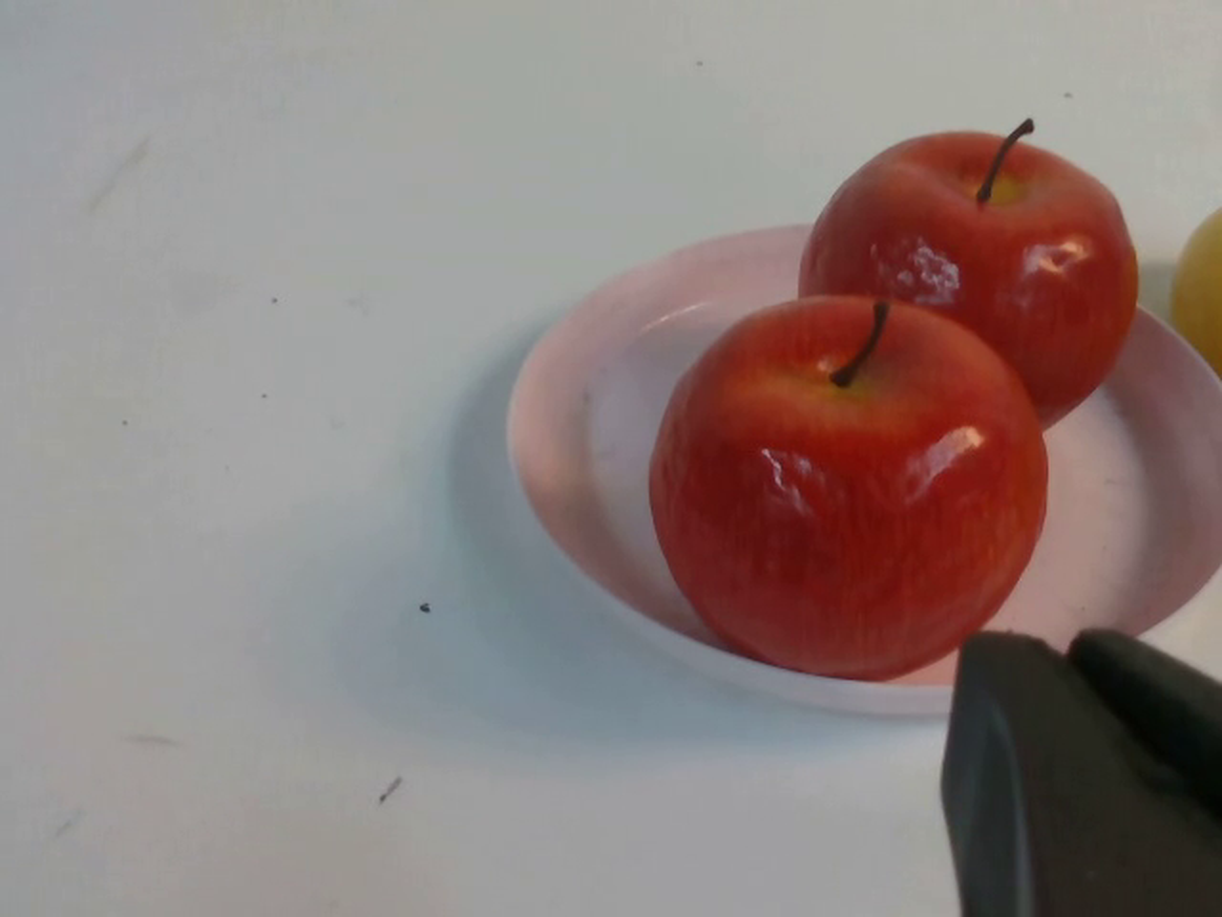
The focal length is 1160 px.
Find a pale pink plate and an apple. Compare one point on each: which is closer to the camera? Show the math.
Pale pink plate: pixel (1127, 558), depth: about 28.8 cm
Apple: pixel (850, 459), depth: about 21.3 cm
Compare the depths: 21.3 < 28.8
Answer: apple
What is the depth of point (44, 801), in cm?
24.9
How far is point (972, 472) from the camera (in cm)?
21.7
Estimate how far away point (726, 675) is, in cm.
25.2
